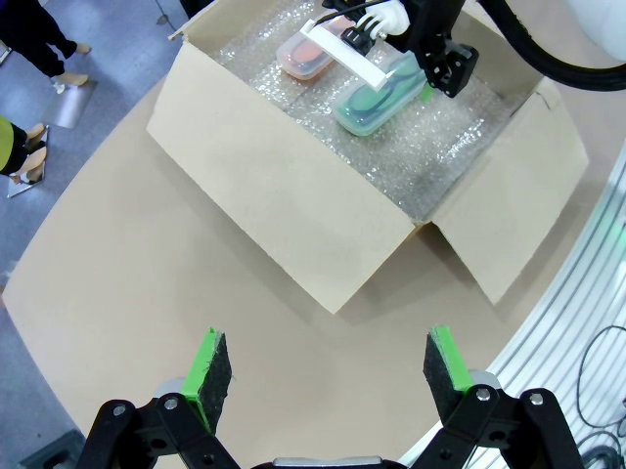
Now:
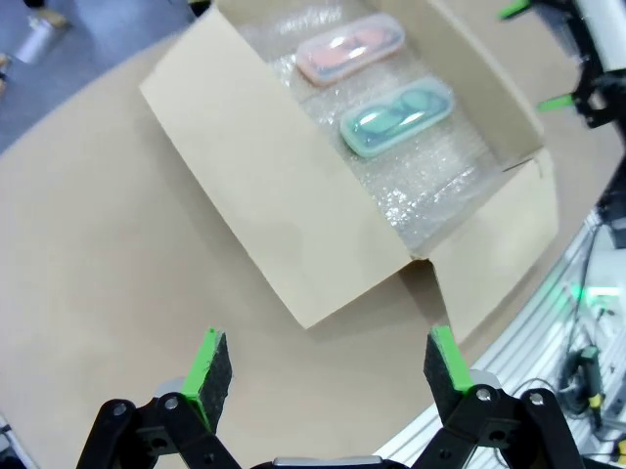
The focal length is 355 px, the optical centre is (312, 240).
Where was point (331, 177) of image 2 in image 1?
[319, 165]
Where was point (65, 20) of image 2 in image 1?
[88, 78]
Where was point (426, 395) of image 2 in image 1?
[478, 361]
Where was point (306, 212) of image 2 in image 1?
[306, 204]
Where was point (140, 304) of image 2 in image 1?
[187, 318]
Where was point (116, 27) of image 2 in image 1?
[139, 73]
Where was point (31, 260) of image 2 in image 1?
[90, 299]
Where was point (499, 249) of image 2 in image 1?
[516, 196]
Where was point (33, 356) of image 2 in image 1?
[105, 381]
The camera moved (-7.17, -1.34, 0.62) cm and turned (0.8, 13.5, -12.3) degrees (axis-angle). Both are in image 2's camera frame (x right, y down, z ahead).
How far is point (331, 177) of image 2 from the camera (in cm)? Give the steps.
In image 1: (319, 165)
Lens distortion: small
Corrected for the turn = (319, 165) rotated by (-0.8, -13.5, 12.3) degrees = (251, 163)
Disparity in x = 251 − 331 = -80 px
Pixels from centre = 251 − 312 = -61 px
Depth = (focal length × move right − pixels from centre × move ahead) / disparity = (355 × (-7.17) − (-61) × 0.62) / (-80) = (-2545.35 − (-37.82)) / (-80) = -2507.53 / (-80) = 31.3 cm
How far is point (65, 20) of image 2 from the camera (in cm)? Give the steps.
In image 1: (88, 78)
Lens distortion: too large to triangulate
Depth ≈ 127.9 cm
